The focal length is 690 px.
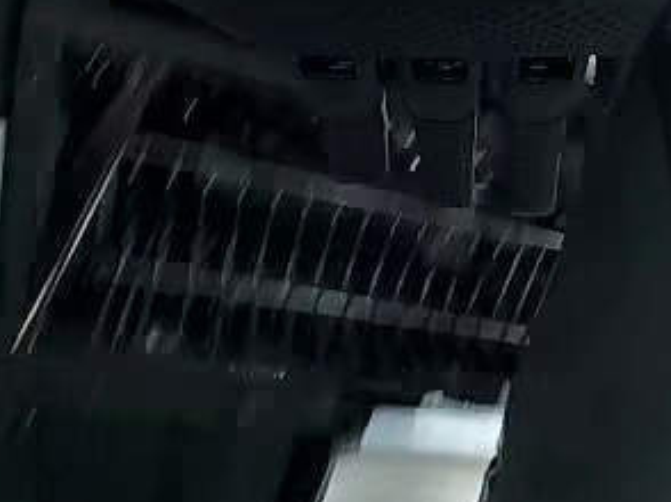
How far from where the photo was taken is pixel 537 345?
0.265 ft

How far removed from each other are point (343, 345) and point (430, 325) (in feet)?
0.196

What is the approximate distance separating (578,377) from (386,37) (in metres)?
0.044

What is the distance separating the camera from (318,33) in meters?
0.080

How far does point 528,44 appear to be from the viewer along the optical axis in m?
0.078

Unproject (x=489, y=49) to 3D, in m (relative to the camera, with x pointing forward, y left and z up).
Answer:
(0.080, -0.018, 0.024)

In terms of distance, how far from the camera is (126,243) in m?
0.419

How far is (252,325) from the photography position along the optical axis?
467 millimetres

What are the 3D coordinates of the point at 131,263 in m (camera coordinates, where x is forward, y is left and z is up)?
(0.427, 0.109, -0.005)

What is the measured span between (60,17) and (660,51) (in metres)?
0.333

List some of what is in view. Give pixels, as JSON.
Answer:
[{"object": "wires", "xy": [318, 258]}]

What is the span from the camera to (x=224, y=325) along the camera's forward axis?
0.465 meters

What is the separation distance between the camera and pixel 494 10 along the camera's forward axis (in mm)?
68

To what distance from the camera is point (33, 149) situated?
37.9 centimetres
